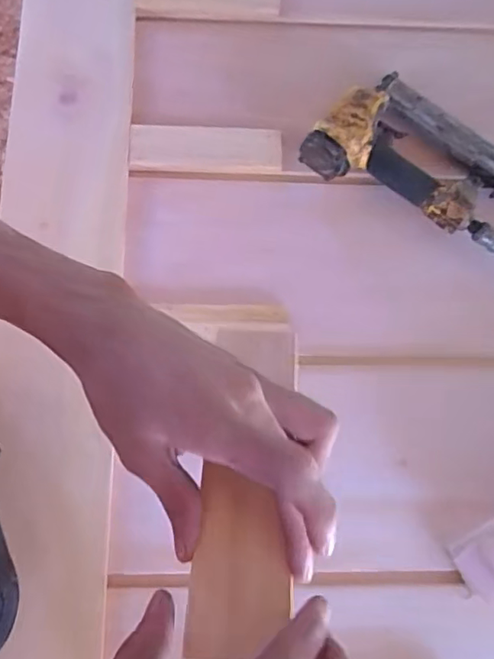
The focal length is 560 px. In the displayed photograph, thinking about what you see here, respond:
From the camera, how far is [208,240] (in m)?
0.641

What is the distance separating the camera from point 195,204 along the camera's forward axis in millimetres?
641

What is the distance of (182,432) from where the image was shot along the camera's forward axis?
254mm

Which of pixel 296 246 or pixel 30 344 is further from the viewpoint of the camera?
pixel 296 246

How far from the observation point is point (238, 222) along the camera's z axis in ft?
2.089

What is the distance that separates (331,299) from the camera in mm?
627

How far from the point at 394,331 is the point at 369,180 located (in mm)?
185

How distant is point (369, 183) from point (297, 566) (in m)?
0.501

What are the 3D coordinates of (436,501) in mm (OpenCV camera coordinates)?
(195, 177, 590)

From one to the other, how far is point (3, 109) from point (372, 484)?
1.412 m

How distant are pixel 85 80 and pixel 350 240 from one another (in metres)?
0.373

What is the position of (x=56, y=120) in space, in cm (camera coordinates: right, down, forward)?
(-22.1, -24.3, 63.1)

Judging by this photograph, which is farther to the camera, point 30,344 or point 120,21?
point 120,21

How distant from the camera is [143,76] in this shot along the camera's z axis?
67.6 centimetres

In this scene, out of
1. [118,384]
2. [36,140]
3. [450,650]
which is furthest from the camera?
[36,140]

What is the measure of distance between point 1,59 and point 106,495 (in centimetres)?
141.7

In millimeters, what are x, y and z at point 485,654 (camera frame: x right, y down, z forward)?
(231, 315, 558)

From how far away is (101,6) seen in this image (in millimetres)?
691

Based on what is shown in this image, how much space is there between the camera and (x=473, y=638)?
1.834 feet

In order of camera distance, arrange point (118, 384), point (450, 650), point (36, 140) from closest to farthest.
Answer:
1. point (118, 384)
2. point (450, 650)
3. point (36, 140)

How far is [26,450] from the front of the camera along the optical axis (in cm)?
57.8

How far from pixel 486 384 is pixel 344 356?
15.2cm
